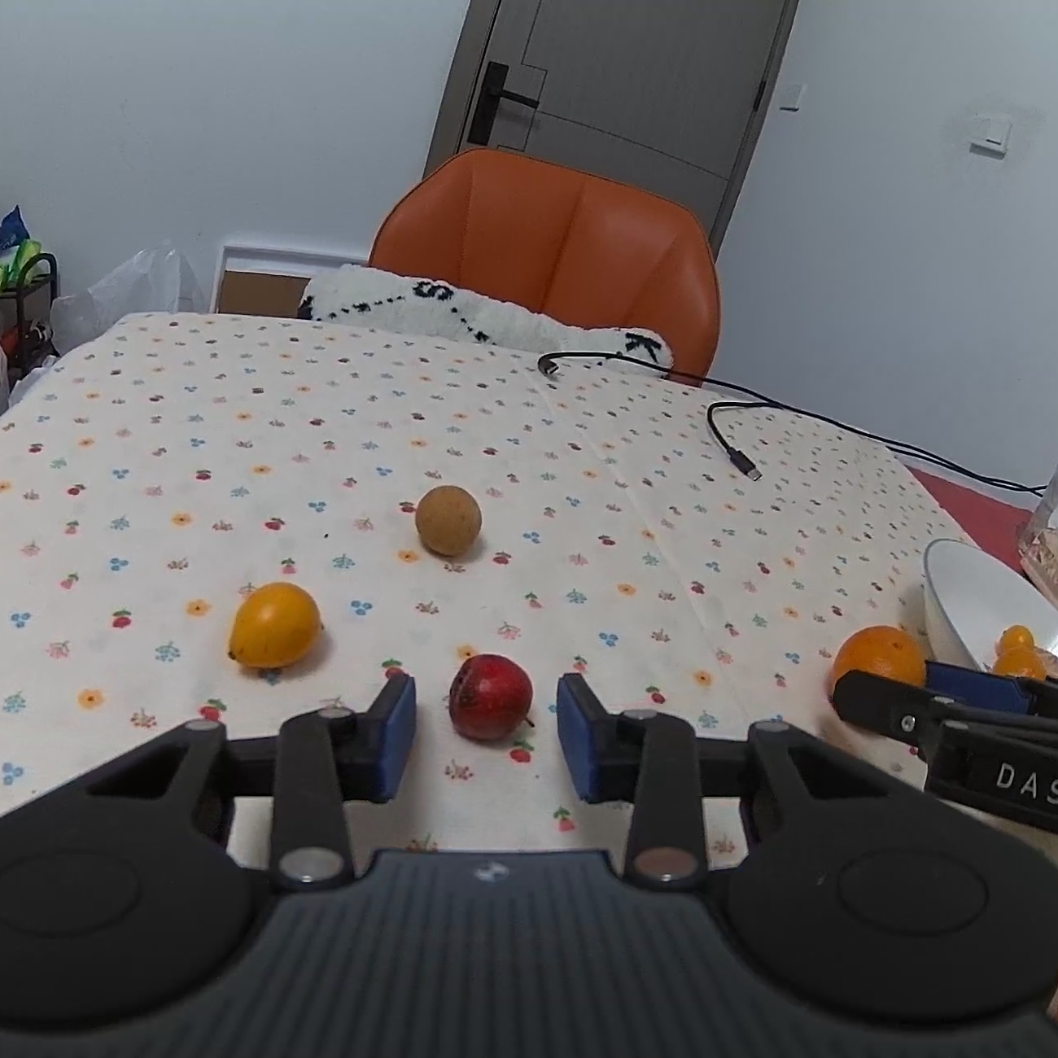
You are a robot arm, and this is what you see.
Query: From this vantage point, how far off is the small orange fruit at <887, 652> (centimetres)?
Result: 19.7 cm
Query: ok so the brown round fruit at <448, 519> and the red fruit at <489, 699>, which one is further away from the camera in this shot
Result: The brown round fruit
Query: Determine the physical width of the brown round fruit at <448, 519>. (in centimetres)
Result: 2.5 cm
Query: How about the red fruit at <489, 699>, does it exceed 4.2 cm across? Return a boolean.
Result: False
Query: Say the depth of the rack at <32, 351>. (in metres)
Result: 1.201 m
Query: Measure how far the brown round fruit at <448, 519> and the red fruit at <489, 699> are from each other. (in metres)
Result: 0.082 m
